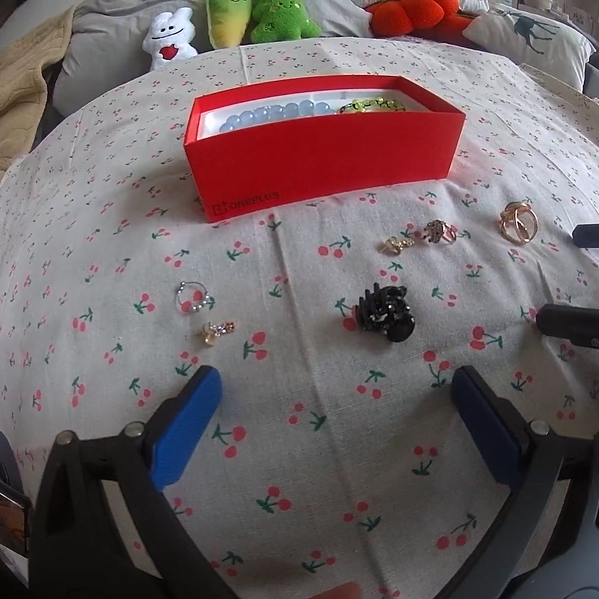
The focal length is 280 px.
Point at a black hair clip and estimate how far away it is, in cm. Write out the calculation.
Location: (383, 311)
Edge pixels: (356, 308), (411, 315)
Span in pixels = √((411 - 356)² + (315 - 308)²) = 55 px
Actual span ≈ 2.4 cm
Depth = focal length × actual span / span in pixels = 280 × 2.4 / 55 = 12.2 cm
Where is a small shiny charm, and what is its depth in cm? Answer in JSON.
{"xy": [212, 331], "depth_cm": 12.2}
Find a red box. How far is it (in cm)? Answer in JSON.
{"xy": [276, 163], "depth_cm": 14.5}
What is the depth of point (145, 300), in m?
0.128
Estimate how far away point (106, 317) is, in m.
0.121
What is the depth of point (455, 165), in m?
0.204
